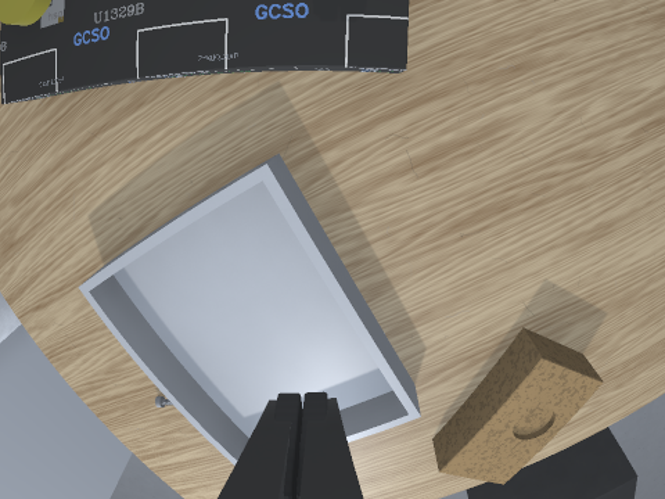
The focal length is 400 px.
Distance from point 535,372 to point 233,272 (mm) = 158
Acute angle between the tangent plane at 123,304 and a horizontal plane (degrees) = 89
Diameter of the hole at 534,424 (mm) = 27
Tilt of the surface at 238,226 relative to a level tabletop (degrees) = 0
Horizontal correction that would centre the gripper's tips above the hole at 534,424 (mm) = 150
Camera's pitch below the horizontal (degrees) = 68
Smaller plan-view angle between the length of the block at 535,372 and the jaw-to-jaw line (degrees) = 62
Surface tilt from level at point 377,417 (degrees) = 89
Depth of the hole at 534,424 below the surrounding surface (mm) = 4
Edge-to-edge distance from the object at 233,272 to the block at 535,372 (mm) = 36
